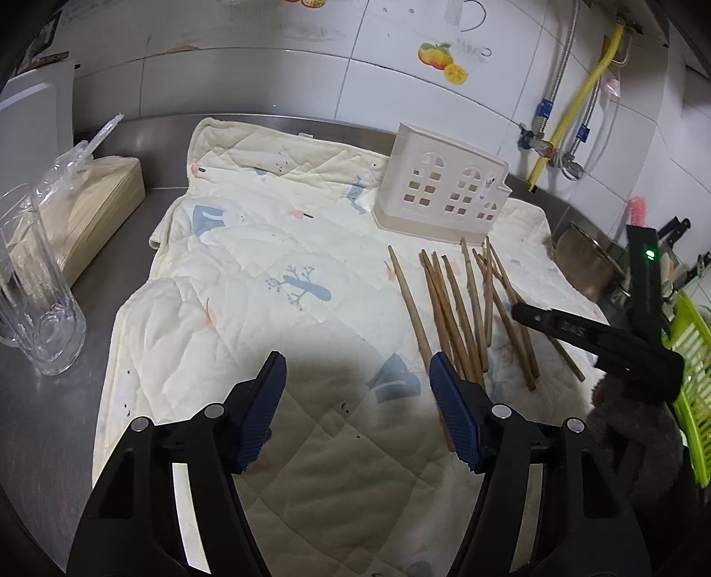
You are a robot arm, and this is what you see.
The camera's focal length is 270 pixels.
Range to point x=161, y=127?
10.8 in
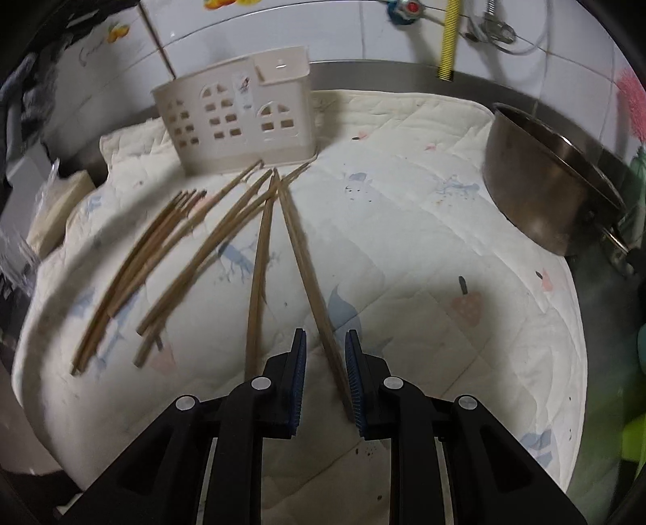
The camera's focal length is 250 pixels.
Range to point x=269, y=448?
4.3 in
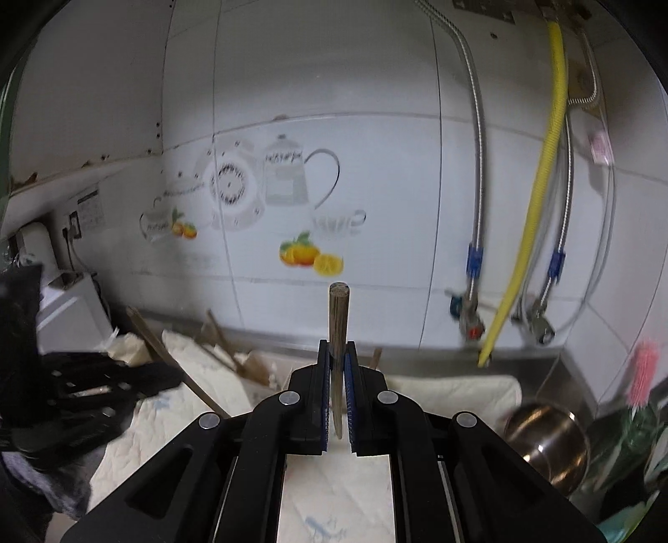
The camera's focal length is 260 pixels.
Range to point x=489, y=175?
10.9 in
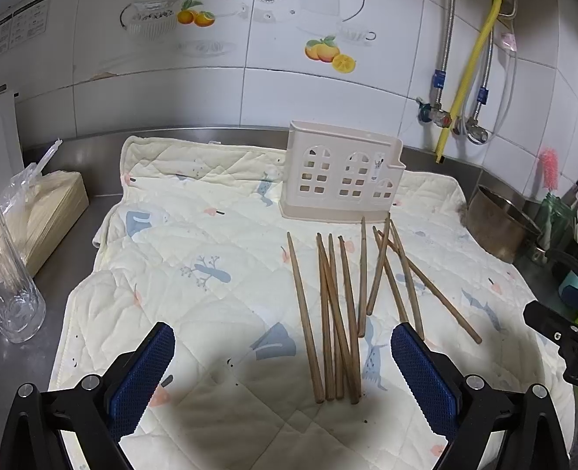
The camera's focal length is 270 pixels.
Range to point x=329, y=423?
6.8 in
